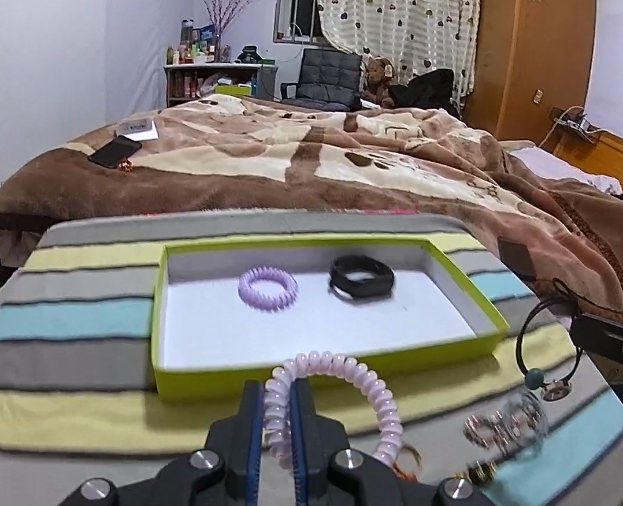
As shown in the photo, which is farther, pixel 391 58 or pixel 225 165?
pixel 391 58

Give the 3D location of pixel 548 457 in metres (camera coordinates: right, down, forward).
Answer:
(0.185, 0.143, 0.189)

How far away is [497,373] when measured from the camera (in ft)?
0.854

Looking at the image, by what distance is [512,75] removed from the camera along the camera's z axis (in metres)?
1.587

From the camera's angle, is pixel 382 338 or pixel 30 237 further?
pixel 30 237

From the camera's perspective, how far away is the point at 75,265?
306mm

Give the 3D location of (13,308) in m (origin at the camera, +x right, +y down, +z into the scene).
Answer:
(-0.270, 0.041, 0.237)

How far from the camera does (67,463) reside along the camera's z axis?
5.59 inches

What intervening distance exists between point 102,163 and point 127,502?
82.7 centimetres

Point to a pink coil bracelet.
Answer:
[360,381]

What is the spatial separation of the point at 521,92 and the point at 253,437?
218.8cm

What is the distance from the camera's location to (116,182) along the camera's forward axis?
2.116 feet

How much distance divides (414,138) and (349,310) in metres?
1.096

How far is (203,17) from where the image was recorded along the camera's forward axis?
2314mm

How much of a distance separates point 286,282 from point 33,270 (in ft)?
0.882

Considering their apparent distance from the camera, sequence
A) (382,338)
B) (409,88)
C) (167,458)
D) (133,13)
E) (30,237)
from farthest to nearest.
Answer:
1. (409,88)
2. (133,13)
3. (30,237)
4. (382,338)
5. (167,458)

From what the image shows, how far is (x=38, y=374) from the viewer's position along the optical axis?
0.189 m

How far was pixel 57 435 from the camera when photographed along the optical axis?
0.155 m
